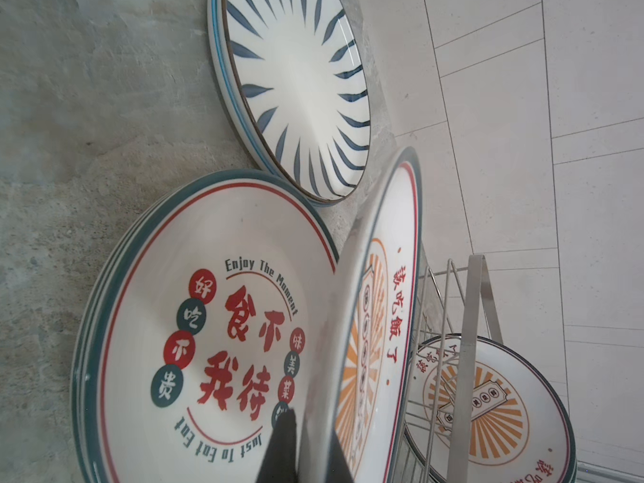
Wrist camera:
From where the picture was taken, the surface at [311, 435] is about 7 centimetres away.
Measured from the camera, the surface at [89, 216] is 14 centimetres away.
Seen from the camera, the surface at [525, 140] lies at a depth of 49 centimetres.
The real-world distance between the surface at [311, 435] and the surface at [89, 216] is approximately 14 centimetres.
